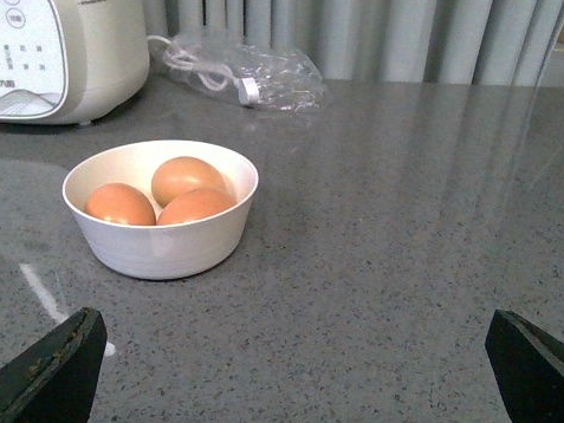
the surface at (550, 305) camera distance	27.9 cm
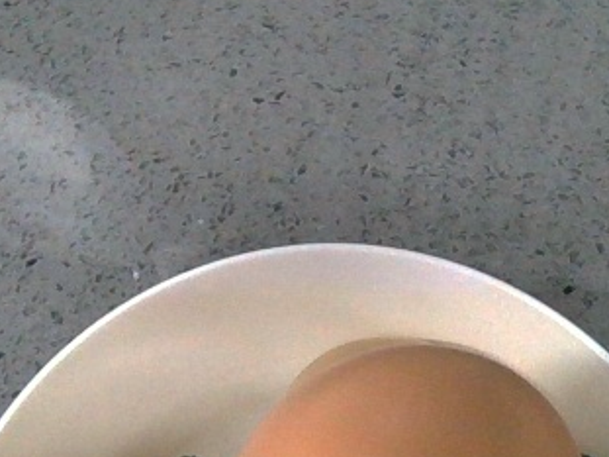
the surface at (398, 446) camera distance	7.7 cm
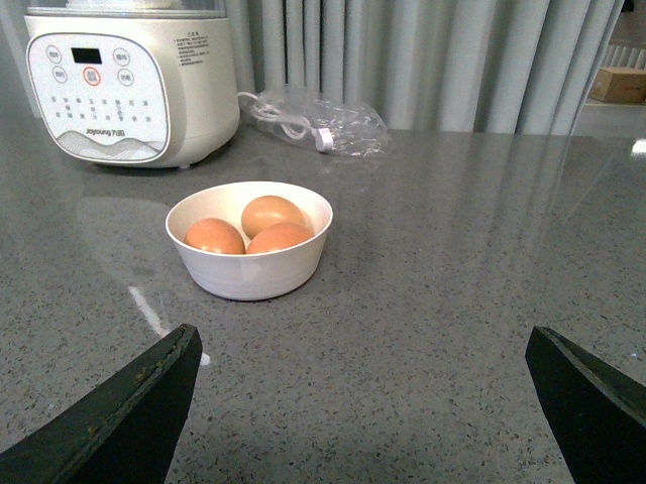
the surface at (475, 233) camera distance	37.3 cm
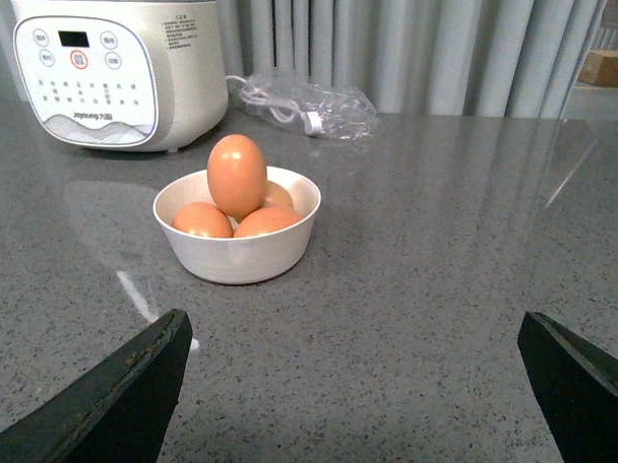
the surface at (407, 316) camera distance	25.8 cm
